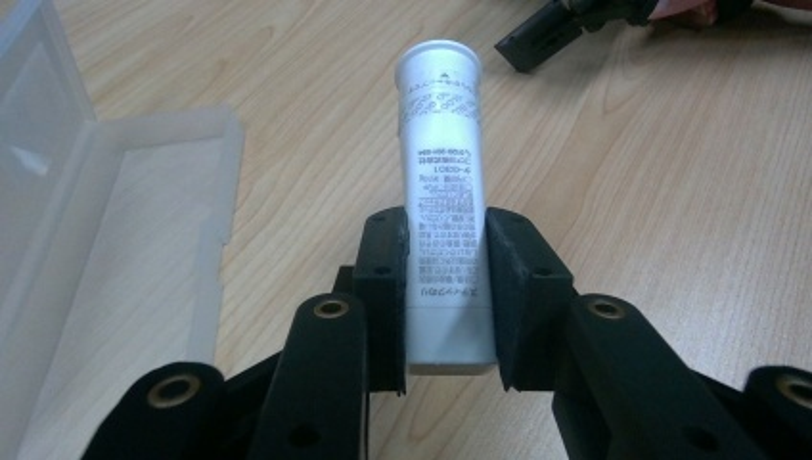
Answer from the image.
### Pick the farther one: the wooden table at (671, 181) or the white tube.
The farther one is the wooden table.

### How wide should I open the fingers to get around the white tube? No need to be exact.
Something like 19 mm.

